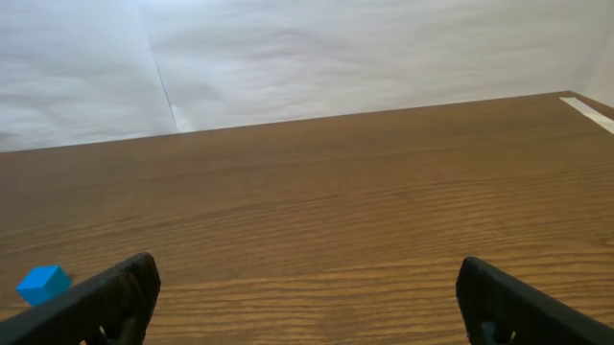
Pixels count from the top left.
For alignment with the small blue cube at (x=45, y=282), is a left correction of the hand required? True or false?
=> True.
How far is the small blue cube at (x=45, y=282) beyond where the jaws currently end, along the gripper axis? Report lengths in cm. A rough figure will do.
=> 14 cm.
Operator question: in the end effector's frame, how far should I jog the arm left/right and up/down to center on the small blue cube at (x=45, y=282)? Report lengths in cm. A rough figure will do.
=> Left: 25 cm / down: 16 cm.
